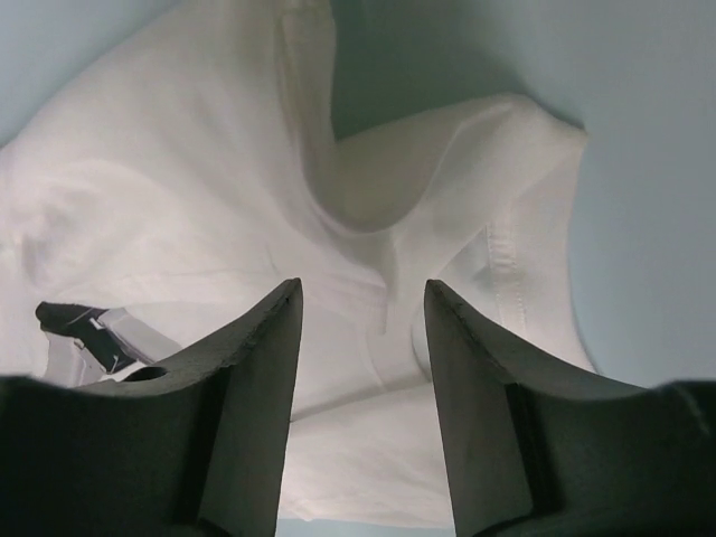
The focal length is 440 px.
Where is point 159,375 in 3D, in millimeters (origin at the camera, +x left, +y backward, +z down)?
(35, -71, 16)

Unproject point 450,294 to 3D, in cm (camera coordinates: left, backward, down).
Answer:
(-2.7, -12.8, 0.4)

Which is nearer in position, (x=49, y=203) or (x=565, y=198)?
(x=565, y=198)

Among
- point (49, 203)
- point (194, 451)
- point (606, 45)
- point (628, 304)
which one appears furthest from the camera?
point (49, 203)

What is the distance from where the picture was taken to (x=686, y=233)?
0.149 meters

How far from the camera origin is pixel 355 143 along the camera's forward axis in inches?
6.46

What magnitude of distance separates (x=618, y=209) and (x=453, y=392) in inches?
3.92

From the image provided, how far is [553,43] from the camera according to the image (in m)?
0.132

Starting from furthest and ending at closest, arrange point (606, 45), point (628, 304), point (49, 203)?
point (49, 203) → point (628, 304) → point (606, 45)

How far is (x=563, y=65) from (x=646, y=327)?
0.110 meters

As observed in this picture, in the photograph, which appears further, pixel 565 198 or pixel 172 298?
pixel 172 298

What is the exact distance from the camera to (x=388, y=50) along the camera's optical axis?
0.146 meters

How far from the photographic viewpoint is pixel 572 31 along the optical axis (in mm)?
130

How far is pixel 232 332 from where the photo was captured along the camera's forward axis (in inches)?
3.87

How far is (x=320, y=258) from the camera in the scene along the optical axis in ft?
0.624

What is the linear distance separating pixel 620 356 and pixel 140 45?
248 mm

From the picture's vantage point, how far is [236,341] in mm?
91

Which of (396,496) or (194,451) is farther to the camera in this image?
(396,496)

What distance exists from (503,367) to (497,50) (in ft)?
0.377

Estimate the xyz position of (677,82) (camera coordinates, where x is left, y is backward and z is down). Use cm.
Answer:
(-10.3, -12.8, -6.7)

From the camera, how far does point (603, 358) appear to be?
18.0 cm

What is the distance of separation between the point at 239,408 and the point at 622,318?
0.160 metres

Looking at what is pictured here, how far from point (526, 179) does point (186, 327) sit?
208mm
